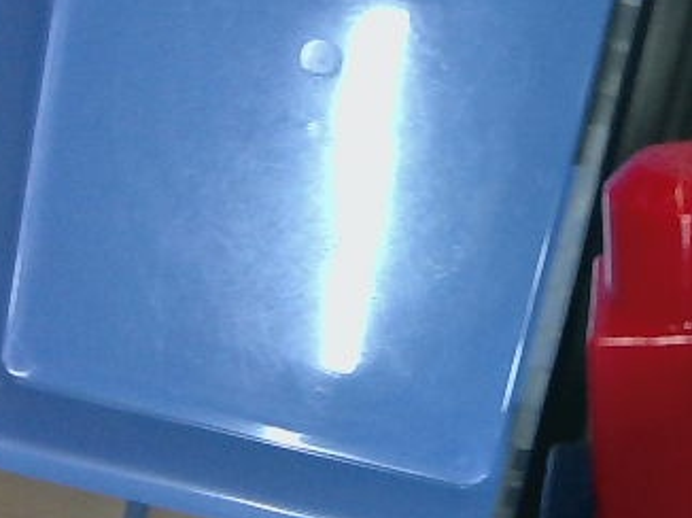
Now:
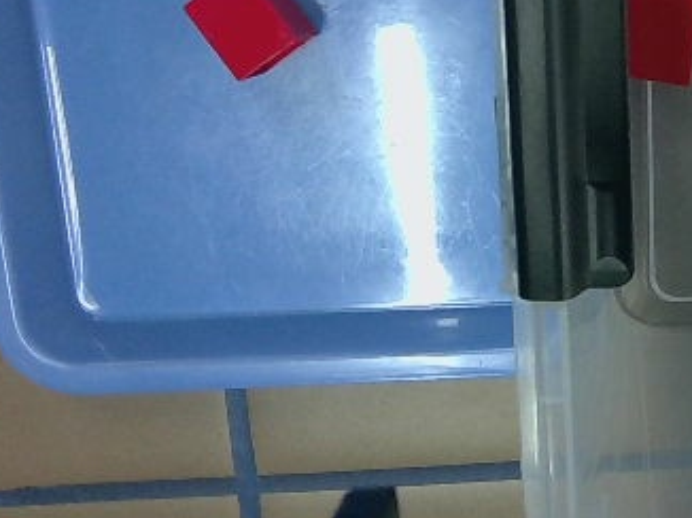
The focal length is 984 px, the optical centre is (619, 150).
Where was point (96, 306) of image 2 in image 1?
[21, 372]
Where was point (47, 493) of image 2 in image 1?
out of view
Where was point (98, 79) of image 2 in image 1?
[92, 148]
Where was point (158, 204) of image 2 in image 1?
[115, 287]
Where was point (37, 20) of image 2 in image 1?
[46, 72]
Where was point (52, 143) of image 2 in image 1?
[24, 194]
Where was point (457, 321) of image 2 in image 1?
[386, 488]
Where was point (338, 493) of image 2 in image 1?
out of view
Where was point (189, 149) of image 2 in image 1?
[165, 243]
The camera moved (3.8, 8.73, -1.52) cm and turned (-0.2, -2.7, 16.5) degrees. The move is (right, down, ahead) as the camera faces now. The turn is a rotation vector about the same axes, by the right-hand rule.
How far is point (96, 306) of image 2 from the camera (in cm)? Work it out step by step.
Same point in image 1: (21, 372)
Lens distortion: small
Without the rotation = (21, 372) rotated by (0.2, 2.7, -16.5) degrees = (167, 513)
Parallax in y = 513 − 306 = 207 px
Pixels from centre = 513 − 150 = 363 px
Depth = (focal length × move down − pixels from centre × move ahead) / parallax = (984 × 8.73 − 363 × (-1.52)) / 207 = (8590.32 − (-551.76)) / 207 = 9142.08 / 207 = 44.2 cm
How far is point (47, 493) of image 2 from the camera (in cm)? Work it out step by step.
Same point in image 1: out of view, so can't triangulate
Depth by eye ≈ 46.6 cm
